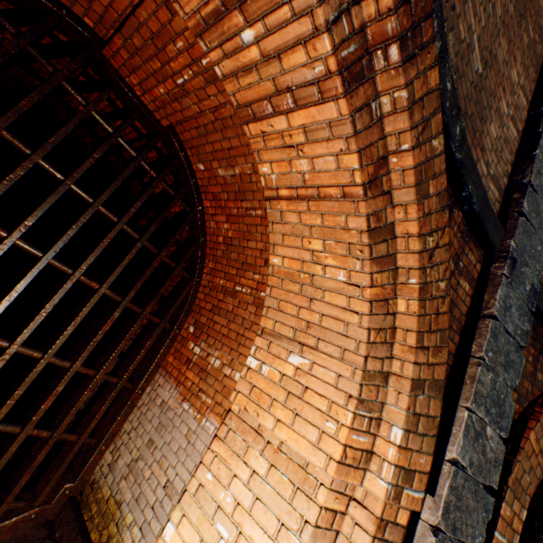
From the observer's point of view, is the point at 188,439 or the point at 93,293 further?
the point at 93,293

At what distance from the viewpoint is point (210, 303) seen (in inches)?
145

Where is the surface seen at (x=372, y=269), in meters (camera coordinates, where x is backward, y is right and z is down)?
(-1.60, 0.59, -0.01)

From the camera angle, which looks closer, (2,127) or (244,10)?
(244,10)

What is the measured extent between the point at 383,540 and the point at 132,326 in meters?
3.12

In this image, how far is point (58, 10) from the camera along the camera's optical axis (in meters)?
2.37

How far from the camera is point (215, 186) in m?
3.41

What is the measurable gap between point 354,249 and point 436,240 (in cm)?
58

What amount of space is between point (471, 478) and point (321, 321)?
1.56 meters

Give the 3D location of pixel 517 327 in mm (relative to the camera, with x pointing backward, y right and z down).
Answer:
(-2381, 2161, 495)

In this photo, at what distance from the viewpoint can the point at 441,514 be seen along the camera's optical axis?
1.73 metres

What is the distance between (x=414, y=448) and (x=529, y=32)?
4815 millimetres

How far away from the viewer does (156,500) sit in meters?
2.67

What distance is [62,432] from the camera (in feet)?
9.85

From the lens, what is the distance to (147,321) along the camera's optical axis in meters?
4.43

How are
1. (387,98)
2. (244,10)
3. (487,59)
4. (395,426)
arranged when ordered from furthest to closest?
(487,59) → (395,426) → (387,98) → (244,10)

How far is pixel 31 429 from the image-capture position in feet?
9.17

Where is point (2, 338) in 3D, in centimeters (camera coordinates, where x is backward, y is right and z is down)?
(-258, -255, 64)

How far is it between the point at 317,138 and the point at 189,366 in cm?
300

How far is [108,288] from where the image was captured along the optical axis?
10.4 feet

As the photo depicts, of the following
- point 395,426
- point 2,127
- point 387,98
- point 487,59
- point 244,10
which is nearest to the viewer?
point 244,10

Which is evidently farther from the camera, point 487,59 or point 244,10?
point 487,59

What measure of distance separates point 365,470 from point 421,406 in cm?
52
